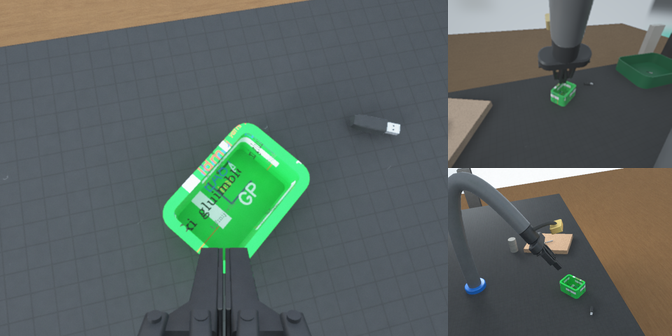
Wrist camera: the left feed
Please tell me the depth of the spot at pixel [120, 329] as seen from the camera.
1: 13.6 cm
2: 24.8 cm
2
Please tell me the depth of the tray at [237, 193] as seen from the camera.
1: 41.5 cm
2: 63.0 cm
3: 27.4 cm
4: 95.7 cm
3
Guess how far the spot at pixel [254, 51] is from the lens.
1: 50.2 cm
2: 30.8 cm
2
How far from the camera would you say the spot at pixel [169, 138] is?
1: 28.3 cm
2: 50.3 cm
1
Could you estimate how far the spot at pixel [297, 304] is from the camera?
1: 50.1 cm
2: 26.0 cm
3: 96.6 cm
2
